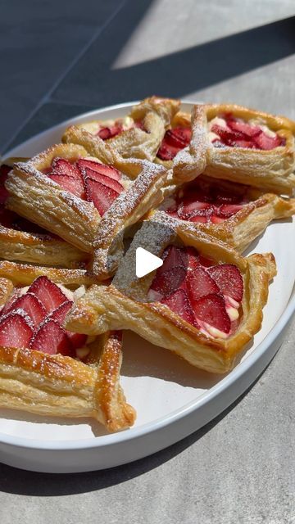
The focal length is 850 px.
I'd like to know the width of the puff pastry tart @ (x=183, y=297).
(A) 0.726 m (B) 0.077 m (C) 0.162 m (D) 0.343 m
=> (B) 0.077 m
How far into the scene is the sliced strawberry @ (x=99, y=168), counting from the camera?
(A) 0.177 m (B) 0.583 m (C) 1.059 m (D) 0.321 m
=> (B) 0.583 m
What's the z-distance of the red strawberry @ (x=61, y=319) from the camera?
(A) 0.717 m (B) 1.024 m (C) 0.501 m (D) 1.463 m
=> (C) 0.501 m
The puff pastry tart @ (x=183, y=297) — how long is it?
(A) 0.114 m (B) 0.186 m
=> (A) 0.114 m
